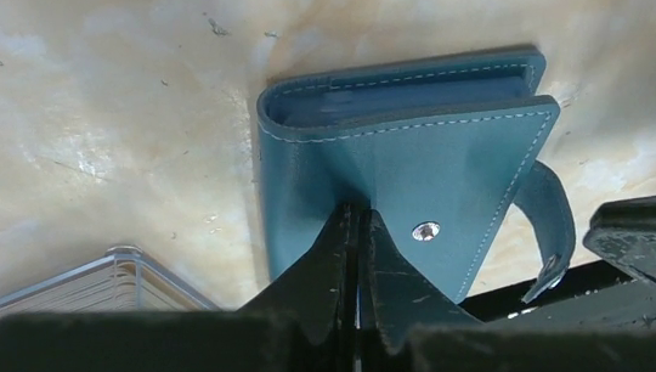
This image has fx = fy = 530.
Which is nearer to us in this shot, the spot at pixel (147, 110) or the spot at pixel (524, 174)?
the spot at pixel (147, 110)
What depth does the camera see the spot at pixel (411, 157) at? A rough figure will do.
13 cm
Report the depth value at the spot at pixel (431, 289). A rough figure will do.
9 cm
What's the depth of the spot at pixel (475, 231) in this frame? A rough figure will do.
17 cm
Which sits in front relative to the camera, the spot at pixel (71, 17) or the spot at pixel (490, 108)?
the spot at pixel (71, 17)
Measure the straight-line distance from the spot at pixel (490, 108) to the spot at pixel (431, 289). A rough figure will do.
6 cm
